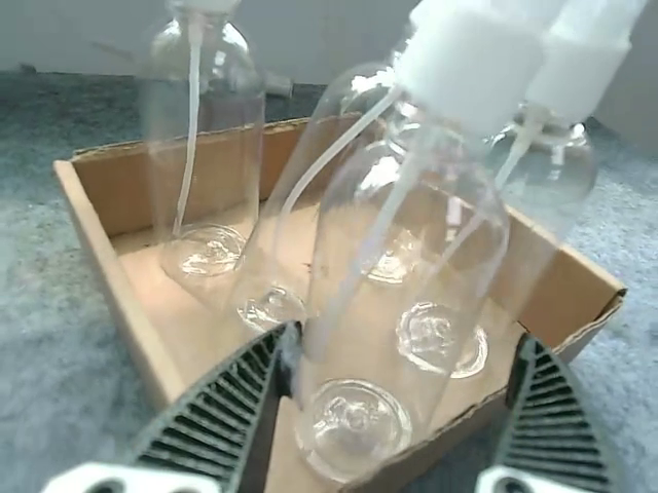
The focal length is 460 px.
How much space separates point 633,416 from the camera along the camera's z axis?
177 mm

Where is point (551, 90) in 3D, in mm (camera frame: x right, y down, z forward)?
(53, -39, 117)

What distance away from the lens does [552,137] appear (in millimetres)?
124

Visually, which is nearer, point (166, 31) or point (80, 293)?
point (166, 31)

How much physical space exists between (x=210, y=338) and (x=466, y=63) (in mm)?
135

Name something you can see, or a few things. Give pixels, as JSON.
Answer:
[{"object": "clear bottles", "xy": [411, 235]}]

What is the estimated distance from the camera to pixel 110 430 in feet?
0.452

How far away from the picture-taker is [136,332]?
118 mm

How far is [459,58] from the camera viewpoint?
0.069 meters

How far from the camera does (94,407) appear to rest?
5.63 inches

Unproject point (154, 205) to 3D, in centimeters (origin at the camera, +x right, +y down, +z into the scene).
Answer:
(-7.2, -1.6, 17.9)

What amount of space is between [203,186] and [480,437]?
0.131 metres

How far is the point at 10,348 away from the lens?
0.153 m

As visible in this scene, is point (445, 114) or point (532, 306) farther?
point (532, 306)

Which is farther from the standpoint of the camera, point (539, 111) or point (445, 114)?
point (539, 111)

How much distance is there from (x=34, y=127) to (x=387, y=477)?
269mm

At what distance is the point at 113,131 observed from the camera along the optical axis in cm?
27.7

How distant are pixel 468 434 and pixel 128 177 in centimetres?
16.3
